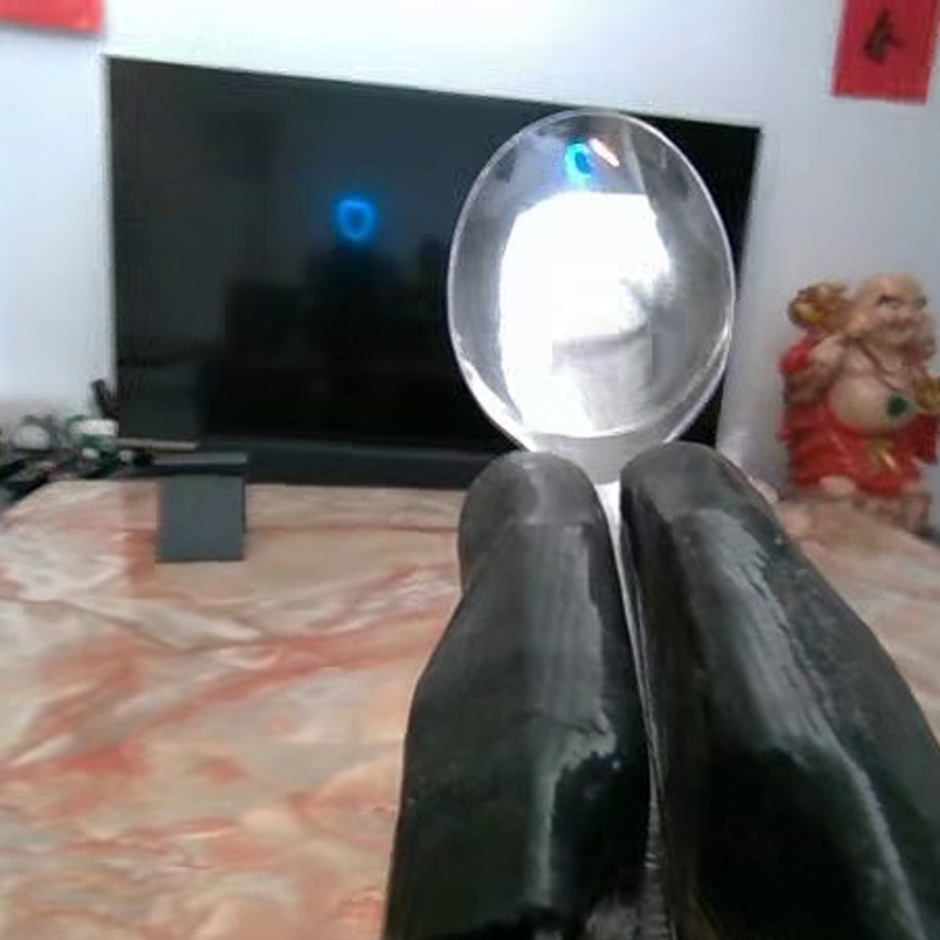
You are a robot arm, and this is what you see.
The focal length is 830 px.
Query: Hey, how wide's the spoon, in cm? Tell me briefly.
Result: The spoon is approximately 4.7cm in width.
Query: Range to the spoon, in cm? Tell me briefly.
Result: The range from the camera to the spoon is 11.8cm.
